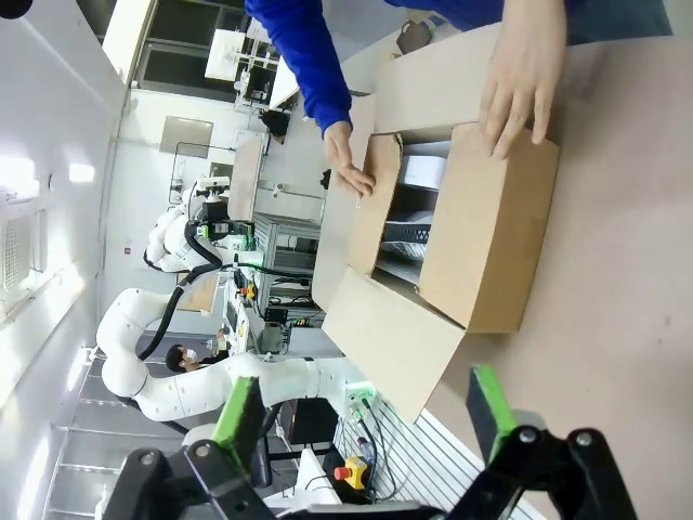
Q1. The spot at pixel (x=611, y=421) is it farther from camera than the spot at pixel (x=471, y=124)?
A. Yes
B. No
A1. B.

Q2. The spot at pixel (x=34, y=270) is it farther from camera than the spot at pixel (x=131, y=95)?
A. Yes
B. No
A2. B.

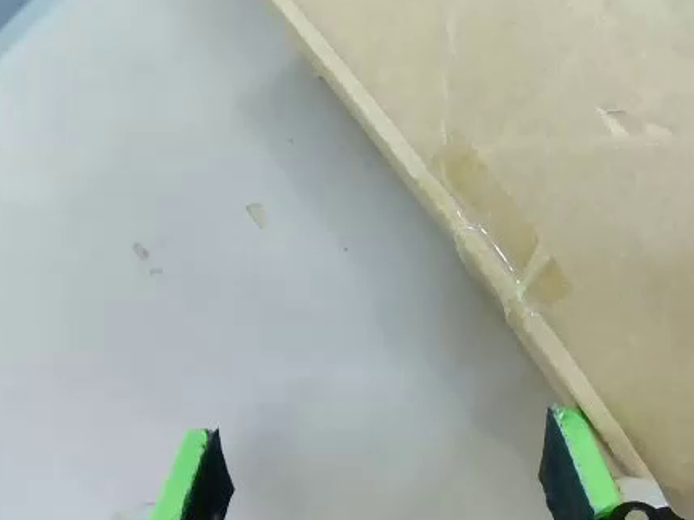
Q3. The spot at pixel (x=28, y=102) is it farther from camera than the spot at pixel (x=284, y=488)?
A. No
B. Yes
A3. B.

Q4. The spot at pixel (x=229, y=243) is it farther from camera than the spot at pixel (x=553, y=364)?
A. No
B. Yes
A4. B.

